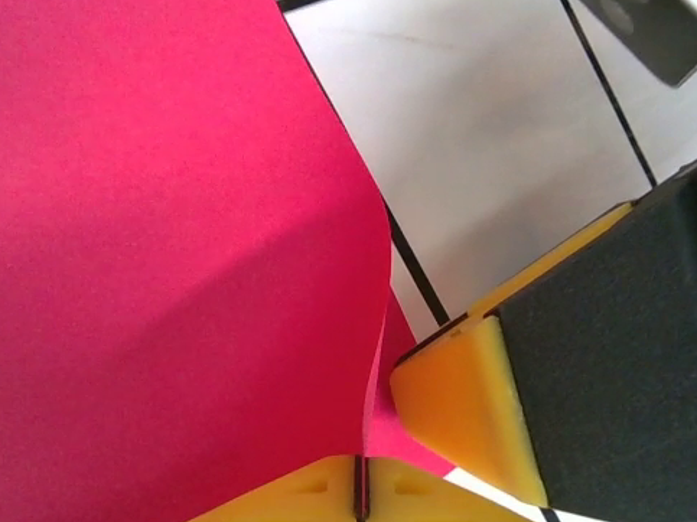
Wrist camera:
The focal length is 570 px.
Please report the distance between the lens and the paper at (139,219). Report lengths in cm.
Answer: Around 11.7 centimetres
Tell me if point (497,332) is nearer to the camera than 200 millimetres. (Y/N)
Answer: Y
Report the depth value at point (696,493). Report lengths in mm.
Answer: Around 87 millimetres
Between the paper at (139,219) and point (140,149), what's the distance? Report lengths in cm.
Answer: Around 1.5 centimetres
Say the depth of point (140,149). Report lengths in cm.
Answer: Around 12.0 centimetres
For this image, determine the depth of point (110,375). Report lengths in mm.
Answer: Around 110 millimetres
